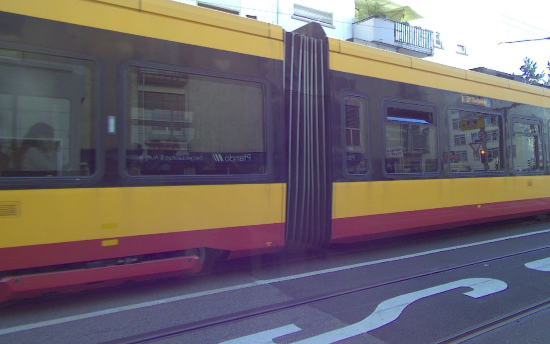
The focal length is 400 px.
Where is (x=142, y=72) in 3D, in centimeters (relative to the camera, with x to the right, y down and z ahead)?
(-145, -105, 434)

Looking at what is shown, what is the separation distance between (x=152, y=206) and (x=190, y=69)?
1588mm

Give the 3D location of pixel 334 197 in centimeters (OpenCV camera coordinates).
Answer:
(91, 36, 602)

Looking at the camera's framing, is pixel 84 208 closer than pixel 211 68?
Yes

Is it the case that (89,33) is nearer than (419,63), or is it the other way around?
(89,33)

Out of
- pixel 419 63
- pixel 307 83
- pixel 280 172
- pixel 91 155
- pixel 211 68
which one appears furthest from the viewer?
pixel 419 63

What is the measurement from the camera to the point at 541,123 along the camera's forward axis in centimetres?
947

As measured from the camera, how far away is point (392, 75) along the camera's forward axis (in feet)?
21.3

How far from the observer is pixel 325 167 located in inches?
229

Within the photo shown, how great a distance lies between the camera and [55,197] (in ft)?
13.0

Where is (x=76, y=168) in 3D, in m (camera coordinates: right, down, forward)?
(-1.97, -0.03, 4.02)

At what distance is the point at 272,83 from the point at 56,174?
2.70 m

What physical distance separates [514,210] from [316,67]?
20.5 ft

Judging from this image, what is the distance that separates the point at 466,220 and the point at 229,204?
5364mm

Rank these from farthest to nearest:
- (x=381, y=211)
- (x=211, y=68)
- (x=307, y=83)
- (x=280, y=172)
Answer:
(x=381, y=211), (x=307, y=83), (x=280, y=172), (x=211, y=68)

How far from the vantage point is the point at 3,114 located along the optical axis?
375 cm

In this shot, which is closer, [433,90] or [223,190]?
[223,190]

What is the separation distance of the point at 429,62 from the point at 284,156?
3.58m

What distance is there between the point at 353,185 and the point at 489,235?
3775mm

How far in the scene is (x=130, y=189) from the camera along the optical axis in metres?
4.29

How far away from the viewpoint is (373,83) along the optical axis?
631 centimetres

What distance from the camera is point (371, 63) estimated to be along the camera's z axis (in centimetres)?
623

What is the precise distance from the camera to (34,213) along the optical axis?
12.6ft
